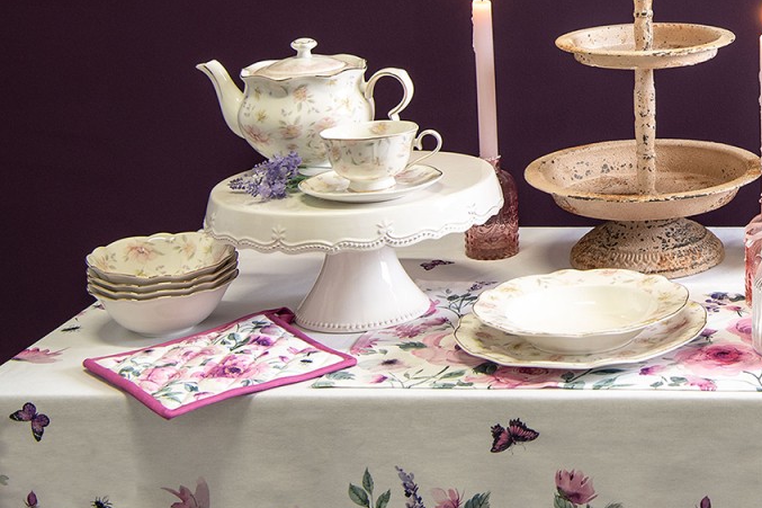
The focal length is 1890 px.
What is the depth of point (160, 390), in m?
1.912
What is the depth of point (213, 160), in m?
2.598
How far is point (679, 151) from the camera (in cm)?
235.2
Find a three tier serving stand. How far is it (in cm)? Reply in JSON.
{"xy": [647, 161], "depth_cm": 222.4}
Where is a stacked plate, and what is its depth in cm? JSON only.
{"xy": [580, 320], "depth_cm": 202.0}
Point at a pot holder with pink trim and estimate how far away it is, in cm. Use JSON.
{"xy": [218, 363], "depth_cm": 196.1}
